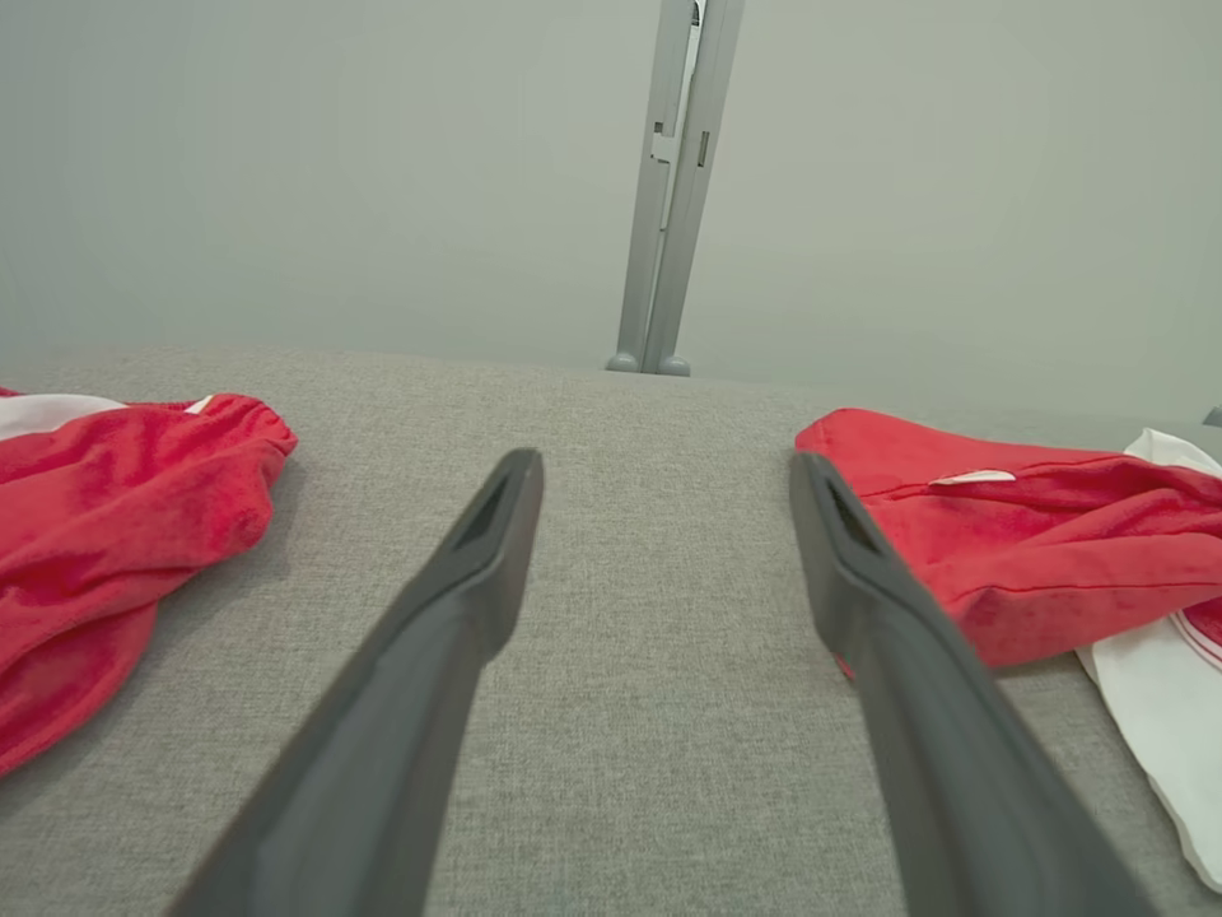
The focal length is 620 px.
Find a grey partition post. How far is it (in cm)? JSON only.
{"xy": [661, 195], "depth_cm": 66.9}
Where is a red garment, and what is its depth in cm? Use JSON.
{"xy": [1062, 549], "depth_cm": 23.1}
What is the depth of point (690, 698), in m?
0.211
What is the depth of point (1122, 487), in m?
0.288
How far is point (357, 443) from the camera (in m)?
0.306
